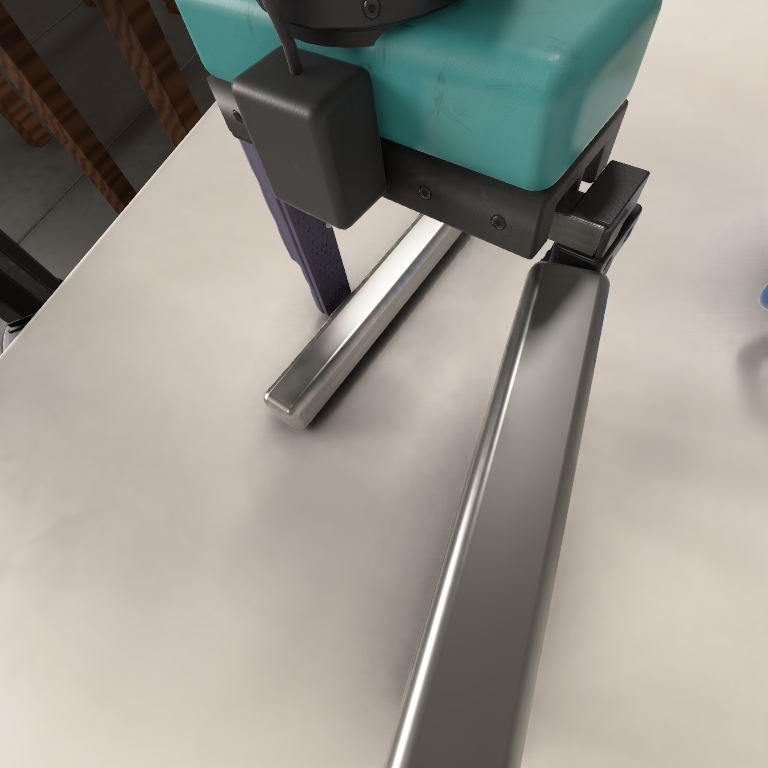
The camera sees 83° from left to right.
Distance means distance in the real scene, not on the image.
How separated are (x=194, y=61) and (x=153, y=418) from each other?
91.84 inches

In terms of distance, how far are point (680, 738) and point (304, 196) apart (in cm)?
25.3

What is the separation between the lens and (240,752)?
7.45 inches

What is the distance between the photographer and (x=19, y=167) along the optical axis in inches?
66.73

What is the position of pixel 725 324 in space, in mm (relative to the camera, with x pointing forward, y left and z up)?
(261, -207, 36)

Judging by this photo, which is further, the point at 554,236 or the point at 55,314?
the point at 55,314

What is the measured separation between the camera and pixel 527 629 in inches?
3.19

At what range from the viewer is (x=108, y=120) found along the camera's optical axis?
5.861 feet

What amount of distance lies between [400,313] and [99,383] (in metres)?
0.203

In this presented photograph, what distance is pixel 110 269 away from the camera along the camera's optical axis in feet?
1.083

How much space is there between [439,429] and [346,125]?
173mm

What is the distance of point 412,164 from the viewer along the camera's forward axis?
119 mm

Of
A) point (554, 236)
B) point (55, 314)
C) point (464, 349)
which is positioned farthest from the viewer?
point (55, 314)

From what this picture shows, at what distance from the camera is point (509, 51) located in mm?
85

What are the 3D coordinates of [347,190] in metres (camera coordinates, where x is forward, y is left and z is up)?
(0.118, 0.010, 0.053)

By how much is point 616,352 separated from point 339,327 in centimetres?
16.7

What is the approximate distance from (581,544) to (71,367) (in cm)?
33.1

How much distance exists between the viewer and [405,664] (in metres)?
0.198

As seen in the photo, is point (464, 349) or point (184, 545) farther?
point (464, 349)

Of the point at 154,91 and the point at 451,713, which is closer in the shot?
the point at 451,713

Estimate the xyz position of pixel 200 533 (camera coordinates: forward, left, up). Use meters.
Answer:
(0.234, 0.099, -0.081)

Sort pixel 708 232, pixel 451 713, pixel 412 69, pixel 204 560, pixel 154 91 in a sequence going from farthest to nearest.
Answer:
1. pixel 154 91
2. pixel 708 232
3. pixel 204 560
4. pixel 412 69
5. pixel 451 713

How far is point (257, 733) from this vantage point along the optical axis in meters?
0.192
